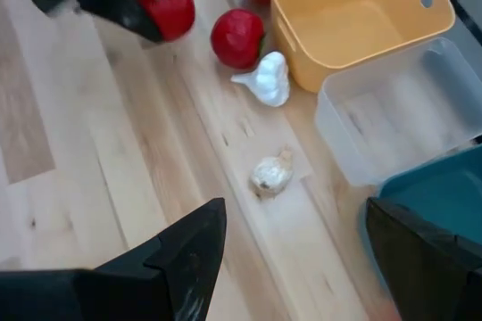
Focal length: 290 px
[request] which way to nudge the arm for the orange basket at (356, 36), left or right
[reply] Right
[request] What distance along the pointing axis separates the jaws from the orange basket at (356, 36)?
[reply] 14.0 inches
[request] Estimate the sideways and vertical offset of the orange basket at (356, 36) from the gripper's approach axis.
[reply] Right 4.4 inches; up 3.1 inches
